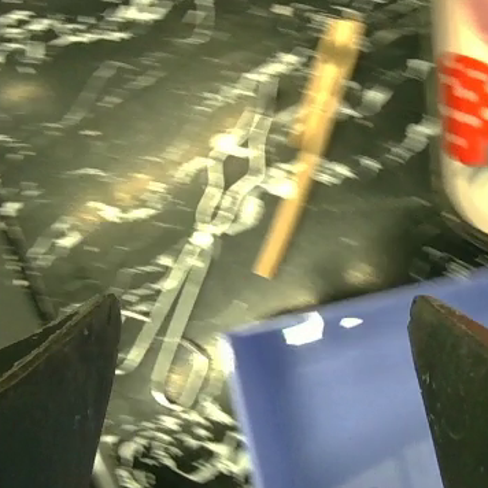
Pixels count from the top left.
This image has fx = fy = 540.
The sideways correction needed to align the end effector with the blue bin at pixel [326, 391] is 3.9cm right.
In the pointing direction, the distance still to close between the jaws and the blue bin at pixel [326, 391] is 6.7cm.
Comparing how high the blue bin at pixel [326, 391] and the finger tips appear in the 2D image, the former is lower.
